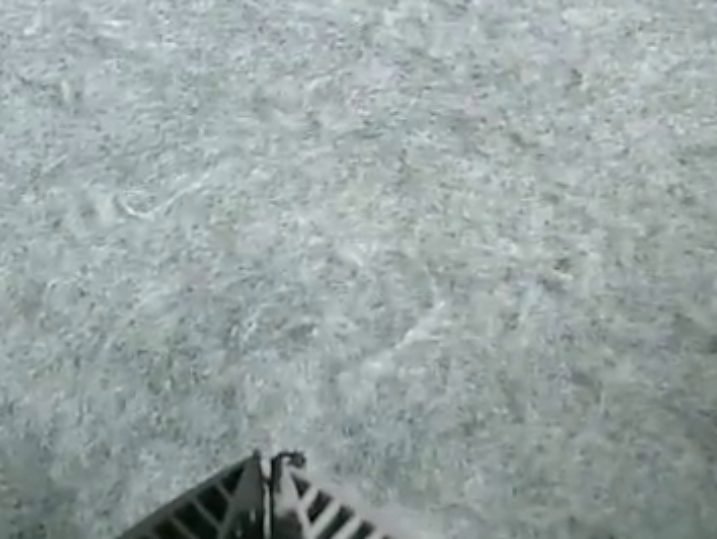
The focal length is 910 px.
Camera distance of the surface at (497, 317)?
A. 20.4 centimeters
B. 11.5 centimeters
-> A
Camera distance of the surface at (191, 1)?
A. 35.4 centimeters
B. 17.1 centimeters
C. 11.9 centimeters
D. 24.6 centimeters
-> D
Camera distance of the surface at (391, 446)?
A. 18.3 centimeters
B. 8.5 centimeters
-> A
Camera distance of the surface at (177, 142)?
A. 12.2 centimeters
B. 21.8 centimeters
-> B
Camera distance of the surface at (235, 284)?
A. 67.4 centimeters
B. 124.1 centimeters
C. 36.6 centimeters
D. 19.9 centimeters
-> D
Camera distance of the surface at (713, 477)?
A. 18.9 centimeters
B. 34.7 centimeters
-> A
